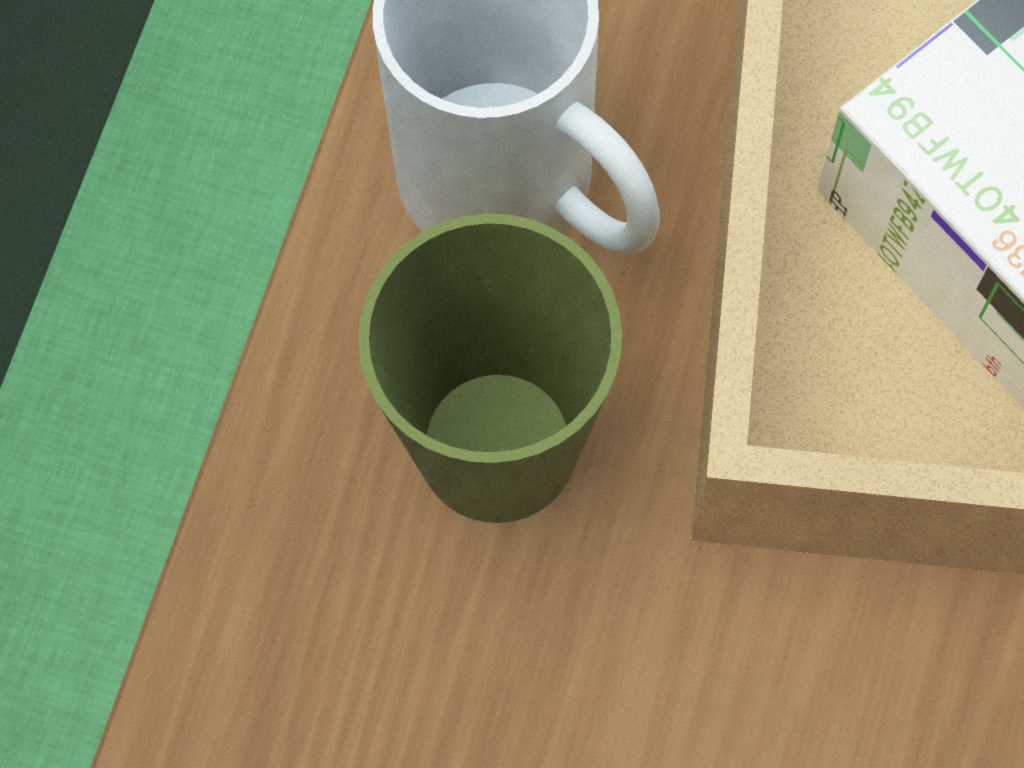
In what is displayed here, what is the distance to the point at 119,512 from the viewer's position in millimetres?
1488

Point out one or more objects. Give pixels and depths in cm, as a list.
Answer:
- cup (491, 359): 74.8 cm

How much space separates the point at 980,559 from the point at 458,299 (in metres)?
0.183

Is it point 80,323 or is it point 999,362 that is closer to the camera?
point 999,362

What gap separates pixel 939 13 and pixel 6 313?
2.736 ft

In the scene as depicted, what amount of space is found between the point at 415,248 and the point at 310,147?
0.917 m

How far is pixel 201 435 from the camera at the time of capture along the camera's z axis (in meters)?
1.503

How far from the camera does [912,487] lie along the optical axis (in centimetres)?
67.3

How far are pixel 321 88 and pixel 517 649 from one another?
89.8 centimetres

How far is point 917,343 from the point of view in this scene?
0.762m

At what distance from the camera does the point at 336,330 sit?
769 mm

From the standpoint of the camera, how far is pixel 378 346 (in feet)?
2.191

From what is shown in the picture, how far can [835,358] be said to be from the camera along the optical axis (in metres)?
0.761

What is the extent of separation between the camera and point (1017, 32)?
0.723 meters

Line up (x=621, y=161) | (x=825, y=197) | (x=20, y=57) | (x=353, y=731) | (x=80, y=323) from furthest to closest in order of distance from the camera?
(x=80, y=323)
(x=20, y=57)
(x=825, y=197)
(x=353, y=731)
(x=621, y=161)

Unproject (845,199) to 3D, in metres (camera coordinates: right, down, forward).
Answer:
(0.109, -0.060, 0.763)

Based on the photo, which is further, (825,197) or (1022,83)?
(825,197)

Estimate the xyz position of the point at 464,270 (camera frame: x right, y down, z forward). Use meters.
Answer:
(-0.014, -0.034, 0.688)
